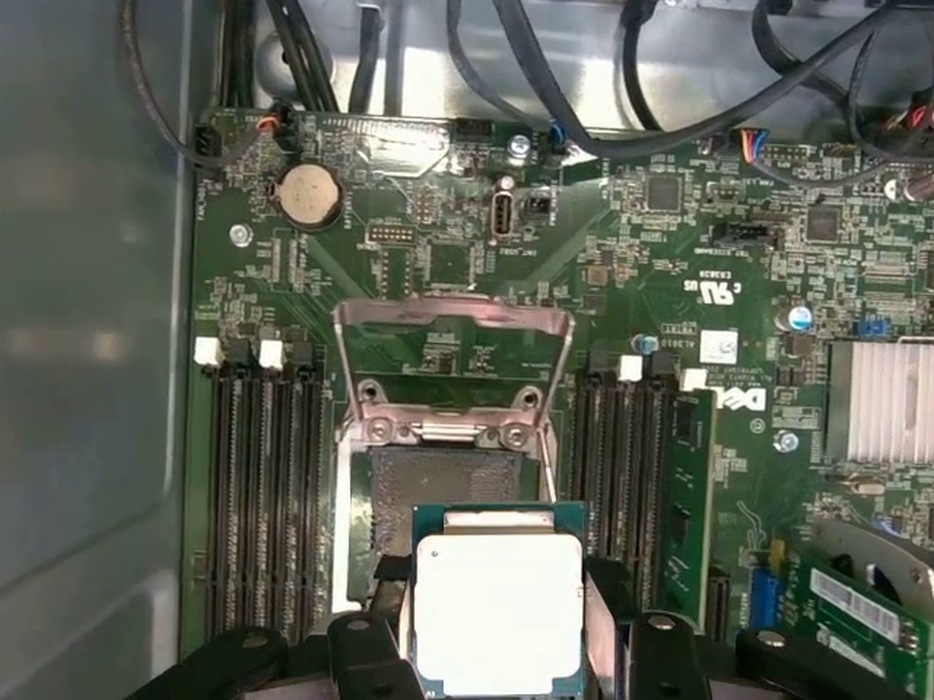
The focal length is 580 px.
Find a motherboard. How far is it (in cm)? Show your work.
Position in the image: (679, 312)
Edges: (190, 383), (898, 383)
Size in the image = 898 - 190 = 708 px
True size ~ 24.3 cm
Depth = focal length * true size / size in the image = 580 * 24.3 / 708 = 19.9 cm
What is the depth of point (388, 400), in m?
0.20
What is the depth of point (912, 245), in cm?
20.7
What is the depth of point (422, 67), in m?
0.21
